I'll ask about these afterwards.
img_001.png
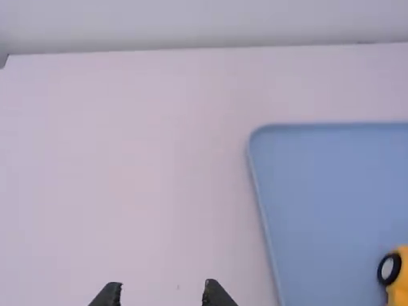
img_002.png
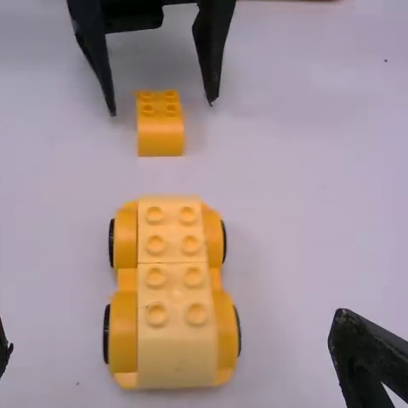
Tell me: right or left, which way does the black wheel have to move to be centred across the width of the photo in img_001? left
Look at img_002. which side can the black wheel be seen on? left
